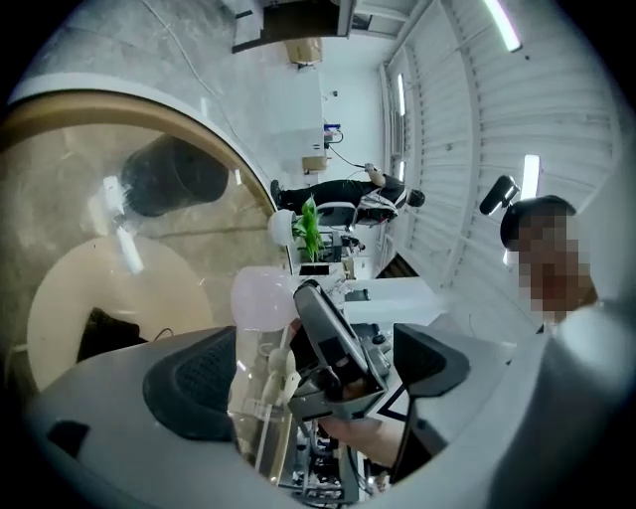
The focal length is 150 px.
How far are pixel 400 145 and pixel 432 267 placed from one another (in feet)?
11.188

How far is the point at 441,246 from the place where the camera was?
2.612 meters

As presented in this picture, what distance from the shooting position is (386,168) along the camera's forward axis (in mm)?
4151

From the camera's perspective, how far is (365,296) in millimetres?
2638

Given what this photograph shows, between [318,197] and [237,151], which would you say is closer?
[237,151]

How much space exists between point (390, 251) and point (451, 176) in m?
3.006

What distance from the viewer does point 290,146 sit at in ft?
5.998

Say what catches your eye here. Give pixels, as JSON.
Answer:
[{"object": "container", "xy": [260, 298]}]

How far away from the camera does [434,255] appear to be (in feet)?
9.262

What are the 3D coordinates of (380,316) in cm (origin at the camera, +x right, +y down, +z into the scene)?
(90.1, 91.3, 204.0)

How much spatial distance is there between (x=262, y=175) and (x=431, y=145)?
3627 mm

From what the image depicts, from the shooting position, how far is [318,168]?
158.83 inches

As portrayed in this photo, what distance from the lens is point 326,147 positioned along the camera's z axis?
2173 mm

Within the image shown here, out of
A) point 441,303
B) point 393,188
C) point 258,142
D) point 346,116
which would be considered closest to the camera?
point 258,142

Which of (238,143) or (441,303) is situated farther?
(441,303)

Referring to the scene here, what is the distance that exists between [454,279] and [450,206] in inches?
55.03

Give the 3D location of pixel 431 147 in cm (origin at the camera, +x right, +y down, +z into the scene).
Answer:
(248.6, -236.4, 243.8)

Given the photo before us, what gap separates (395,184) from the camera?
4.310 ft
